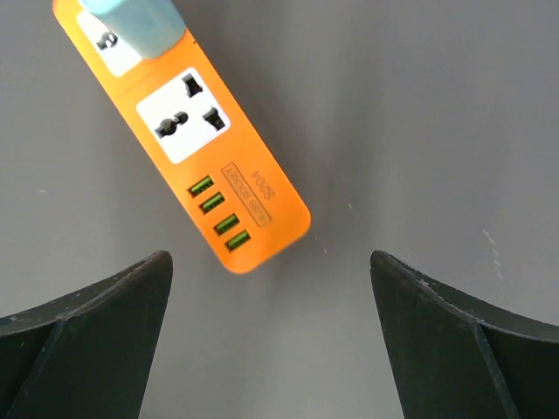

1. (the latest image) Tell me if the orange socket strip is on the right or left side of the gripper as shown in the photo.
left
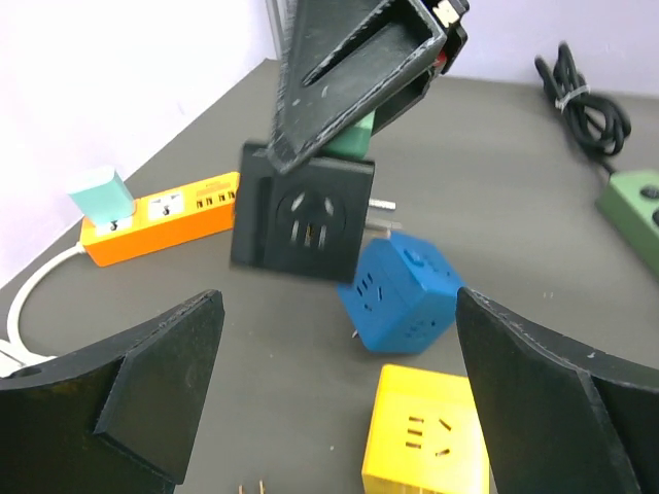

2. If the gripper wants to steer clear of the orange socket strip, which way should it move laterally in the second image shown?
right
